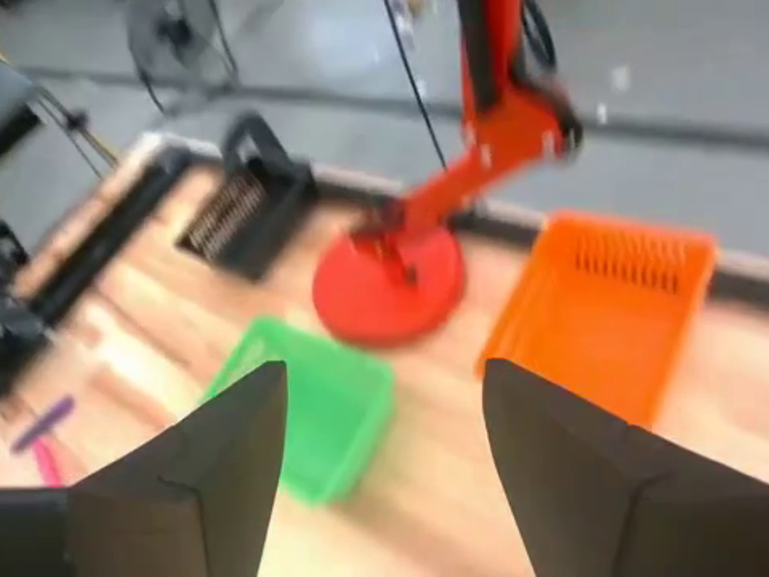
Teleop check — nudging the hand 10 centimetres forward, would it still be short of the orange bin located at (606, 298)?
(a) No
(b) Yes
(b) Yes

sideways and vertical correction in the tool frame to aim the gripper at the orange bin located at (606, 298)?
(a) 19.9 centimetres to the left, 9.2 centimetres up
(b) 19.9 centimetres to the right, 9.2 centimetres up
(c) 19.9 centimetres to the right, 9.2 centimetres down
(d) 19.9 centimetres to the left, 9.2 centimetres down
(c) 19.9 centimetres to the right, 9.2 centimetres down

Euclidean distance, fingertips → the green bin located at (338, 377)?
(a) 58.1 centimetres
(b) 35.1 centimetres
(b) 35.1 centimetres

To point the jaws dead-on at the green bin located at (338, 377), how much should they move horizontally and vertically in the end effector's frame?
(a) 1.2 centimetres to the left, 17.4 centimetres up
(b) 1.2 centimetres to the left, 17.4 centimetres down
(b) 1.2 centimetres to the left, 17.4 centimetres down

